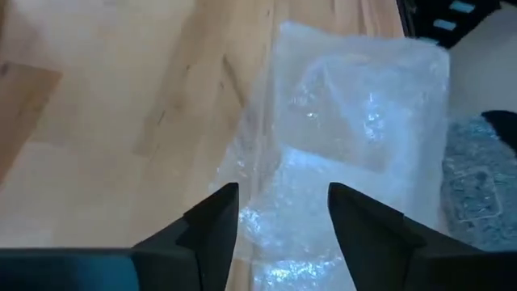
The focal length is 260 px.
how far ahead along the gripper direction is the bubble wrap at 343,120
Roughly 188 mm
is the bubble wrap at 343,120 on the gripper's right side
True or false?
True
